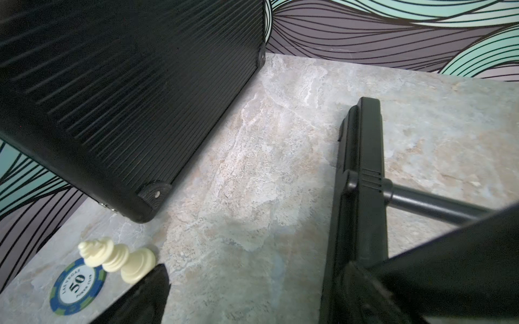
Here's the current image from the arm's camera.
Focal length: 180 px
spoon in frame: No.
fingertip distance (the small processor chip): Not found.
